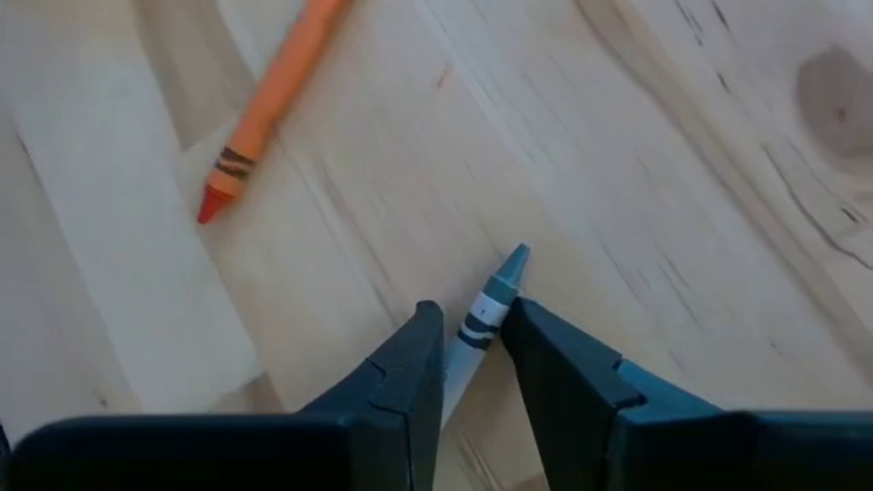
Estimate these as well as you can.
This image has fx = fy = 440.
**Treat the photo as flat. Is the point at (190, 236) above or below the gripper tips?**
above

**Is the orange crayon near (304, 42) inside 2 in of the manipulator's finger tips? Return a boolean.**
false

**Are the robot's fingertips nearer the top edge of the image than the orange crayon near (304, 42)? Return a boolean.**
false

